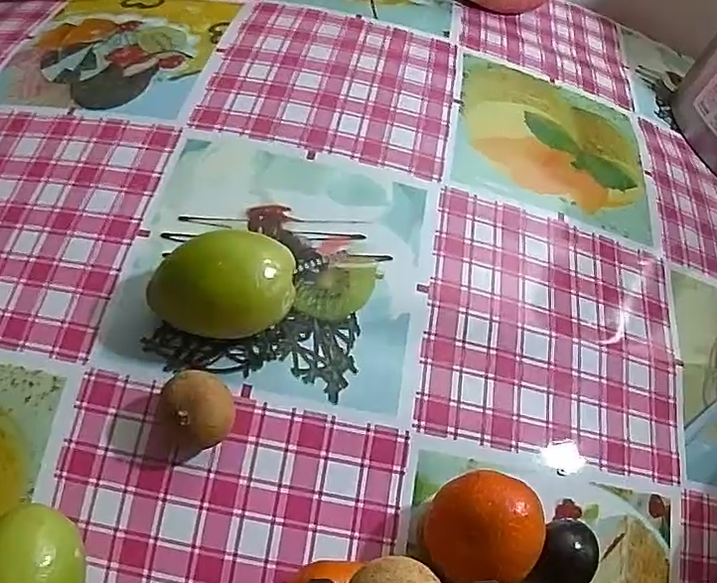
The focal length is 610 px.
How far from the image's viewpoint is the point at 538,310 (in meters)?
0.256

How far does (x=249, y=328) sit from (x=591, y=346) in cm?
14.5

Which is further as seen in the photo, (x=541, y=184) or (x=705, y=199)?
(x=705, y=199)

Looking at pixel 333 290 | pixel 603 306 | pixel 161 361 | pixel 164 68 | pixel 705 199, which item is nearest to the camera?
pixel 161 361

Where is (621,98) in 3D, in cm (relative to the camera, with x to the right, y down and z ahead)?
(16.8, -13.6, 36.6)

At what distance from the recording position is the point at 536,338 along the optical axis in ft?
0.812

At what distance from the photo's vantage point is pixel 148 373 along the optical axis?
21.1 centimetres

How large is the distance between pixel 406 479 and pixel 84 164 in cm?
19.7

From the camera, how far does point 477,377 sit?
233 mm

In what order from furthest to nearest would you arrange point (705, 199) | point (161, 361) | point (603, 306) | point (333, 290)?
point (705, 199) > point (603, 306) > point (333, 290) > point (161, 361)

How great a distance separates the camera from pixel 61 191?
24.7 centimetres

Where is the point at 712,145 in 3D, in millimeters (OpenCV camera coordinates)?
(225, -108, 345)

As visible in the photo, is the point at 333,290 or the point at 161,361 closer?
the point at 161,361

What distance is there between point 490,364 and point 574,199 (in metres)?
0.114

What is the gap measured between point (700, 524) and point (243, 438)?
0.193 metres

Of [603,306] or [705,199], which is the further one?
[705,199]

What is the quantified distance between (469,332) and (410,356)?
28 millimetres

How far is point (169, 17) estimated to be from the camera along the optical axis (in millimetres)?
320

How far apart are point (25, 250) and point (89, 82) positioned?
10.5 cm

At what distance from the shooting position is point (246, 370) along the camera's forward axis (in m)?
0.218

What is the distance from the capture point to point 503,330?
0.808 ft

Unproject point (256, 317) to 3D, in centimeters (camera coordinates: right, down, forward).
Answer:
(-3.4, 0.8, 20.5)

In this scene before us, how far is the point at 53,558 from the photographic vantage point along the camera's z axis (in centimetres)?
14.5
